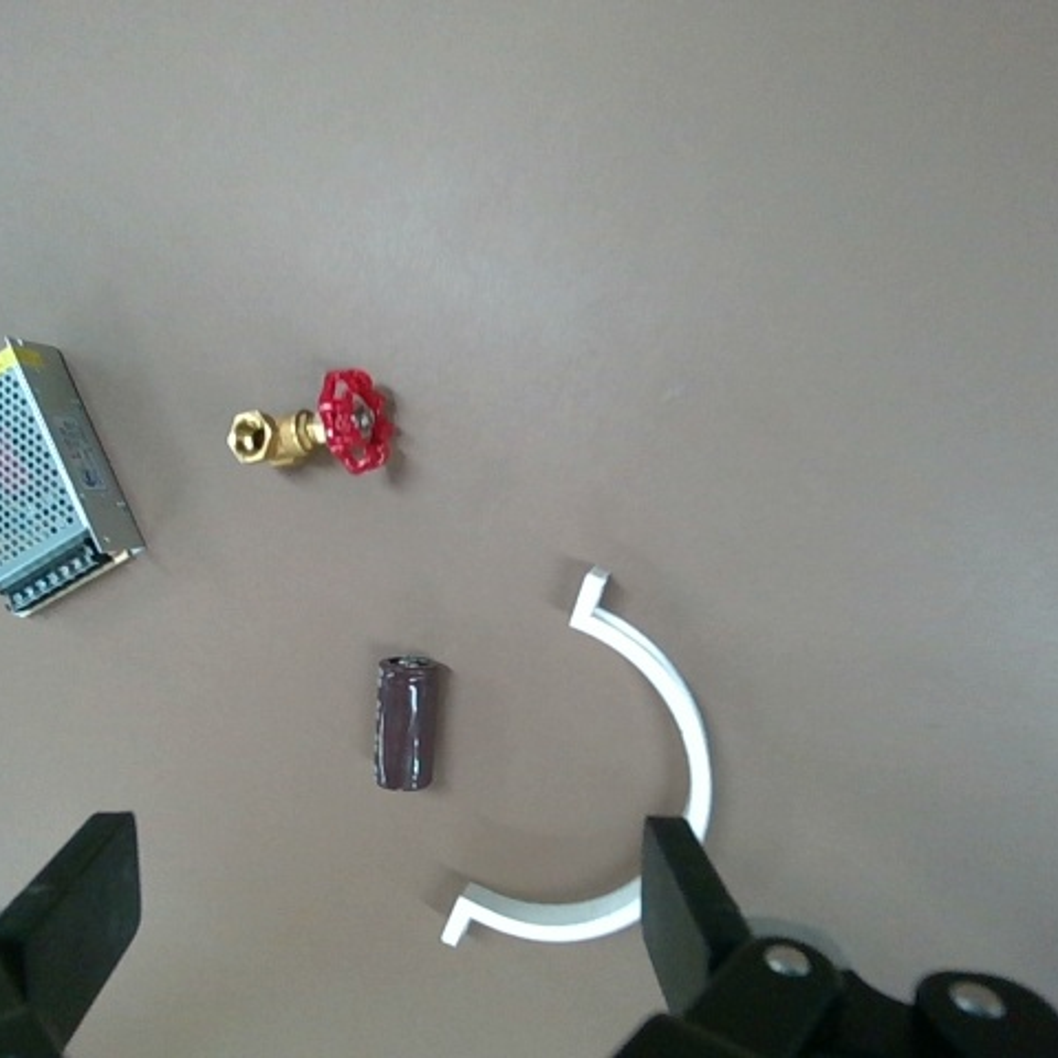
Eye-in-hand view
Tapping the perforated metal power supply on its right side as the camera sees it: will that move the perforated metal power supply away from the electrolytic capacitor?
yes
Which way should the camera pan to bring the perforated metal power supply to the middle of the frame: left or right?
left
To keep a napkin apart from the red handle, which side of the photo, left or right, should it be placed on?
right
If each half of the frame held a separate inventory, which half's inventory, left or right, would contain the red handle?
left
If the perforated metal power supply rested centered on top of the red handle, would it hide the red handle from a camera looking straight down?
yes
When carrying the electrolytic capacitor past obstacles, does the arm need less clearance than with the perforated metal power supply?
yes
